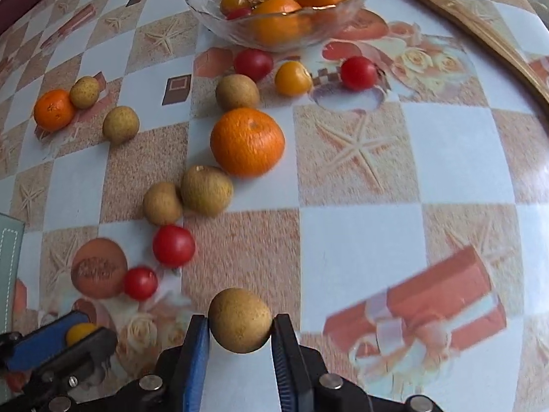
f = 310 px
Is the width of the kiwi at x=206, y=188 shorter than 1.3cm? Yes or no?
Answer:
no
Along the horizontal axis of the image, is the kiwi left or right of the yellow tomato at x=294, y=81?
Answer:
left
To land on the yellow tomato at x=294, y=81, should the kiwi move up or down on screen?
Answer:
up
